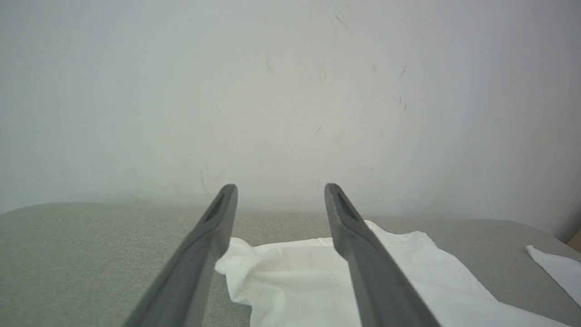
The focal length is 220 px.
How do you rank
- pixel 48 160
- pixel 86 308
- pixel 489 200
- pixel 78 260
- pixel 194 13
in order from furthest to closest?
pixel 489 200
pixel 48 160
pixel 194 13
pixel 78 260
pixel 86 308

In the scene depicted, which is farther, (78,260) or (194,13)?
(194,13)

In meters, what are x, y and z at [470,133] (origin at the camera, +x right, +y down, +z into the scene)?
(0.428, -0.063, 0.509)

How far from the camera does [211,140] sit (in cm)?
44.5

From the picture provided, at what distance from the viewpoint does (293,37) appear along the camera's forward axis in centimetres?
37.6

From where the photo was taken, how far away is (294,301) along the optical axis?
0.768ft

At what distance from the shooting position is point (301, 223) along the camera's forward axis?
37.4cm

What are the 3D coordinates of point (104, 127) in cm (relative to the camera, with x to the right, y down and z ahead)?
(-34.3, -6.0, 40.8)

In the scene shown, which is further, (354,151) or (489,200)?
(489,200)

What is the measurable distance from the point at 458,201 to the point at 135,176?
0.807 meters

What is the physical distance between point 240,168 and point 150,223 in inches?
7.80

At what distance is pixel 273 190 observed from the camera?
0.514m

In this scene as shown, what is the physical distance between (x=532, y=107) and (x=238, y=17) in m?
0.692

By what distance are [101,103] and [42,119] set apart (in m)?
0.119

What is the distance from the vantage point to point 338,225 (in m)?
0.083

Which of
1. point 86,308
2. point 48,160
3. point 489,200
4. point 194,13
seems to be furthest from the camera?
point 489,200

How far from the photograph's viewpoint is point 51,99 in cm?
37.3

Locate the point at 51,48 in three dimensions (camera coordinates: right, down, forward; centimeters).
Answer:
(-38.5, -18.2, 33.8)

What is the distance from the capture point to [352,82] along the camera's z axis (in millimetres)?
423

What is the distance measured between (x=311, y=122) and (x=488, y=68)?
38.6 centimetres

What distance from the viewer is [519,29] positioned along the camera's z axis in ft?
1.349

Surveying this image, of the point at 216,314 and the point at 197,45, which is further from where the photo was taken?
the point at 197,45

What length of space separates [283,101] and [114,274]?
35.3 cm
